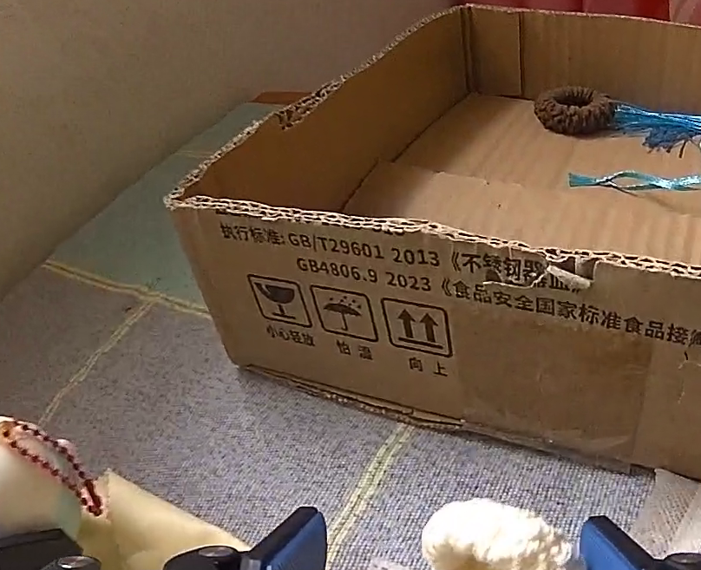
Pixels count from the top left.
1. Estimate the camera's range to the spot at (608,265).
5.4 inches.
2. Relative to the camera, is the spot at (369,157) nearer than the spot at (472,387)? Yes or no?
No.
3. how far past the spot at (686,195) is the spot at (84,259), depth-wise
3.2 inches.
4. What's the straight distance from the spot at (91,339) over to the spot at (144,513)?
5.1 inches.
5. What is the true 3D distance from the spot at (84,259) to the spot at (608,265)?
11.6 inches.
